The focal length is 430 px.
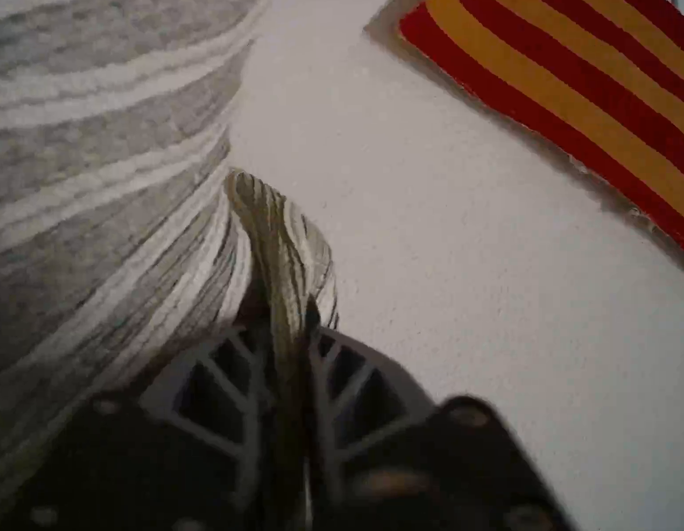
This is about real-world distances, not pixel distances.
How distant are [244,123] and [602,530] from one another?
1.291 feet

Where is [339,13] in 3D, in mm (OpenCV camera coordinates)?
(1, -219, 350)

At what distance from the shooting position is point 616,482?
0.308 m

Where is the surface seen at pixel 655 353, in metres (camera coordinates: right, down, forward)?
(0.255, 0.075, 0.345)

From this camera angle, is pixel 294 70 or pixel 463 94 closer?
pixel 294 70

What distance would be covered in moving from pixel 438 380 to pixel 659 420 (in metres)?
0.200

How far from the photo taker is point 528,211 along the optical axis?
1.131 feet

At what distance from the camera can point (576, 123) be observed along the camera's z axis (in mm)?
374

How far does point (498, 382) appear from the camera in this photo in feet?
0.993

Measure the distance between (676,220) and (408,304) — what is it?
0.913ft

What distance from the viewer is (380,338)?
0.289 metres

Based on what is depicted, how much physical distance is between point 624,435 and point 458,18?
36.9 centimetres

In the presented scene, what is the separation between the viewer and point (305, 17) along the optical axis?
34.0 cm

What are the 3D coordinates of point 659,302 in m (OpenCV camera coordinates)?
(0.270, 0.035, 0.359)

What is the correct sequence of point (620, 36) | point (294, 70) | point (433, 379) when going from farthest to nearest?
point (620, 36) → point (294, 70) → point (433, 379)

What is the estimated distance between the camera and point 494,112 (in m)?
0.362

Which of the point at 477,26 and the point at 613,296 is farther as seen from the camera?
the point at 477,26

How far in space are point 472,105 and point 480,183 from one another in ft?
0.240

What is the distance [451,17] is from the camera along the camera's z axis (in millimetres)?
363

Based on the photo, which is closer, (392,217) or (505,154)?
(392,217)

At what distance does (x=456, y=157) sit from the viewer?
0.340 meters

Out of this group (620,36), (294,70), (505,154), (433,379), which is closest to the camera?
(433,379)

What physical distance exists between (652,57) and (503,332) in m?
0.387
